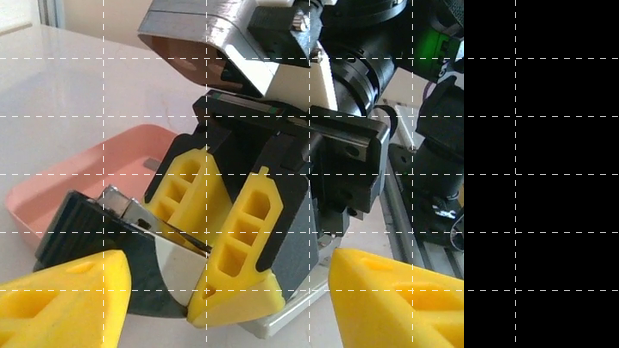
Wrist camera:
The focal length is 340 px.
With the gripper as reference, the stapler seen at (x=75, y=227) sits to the left.
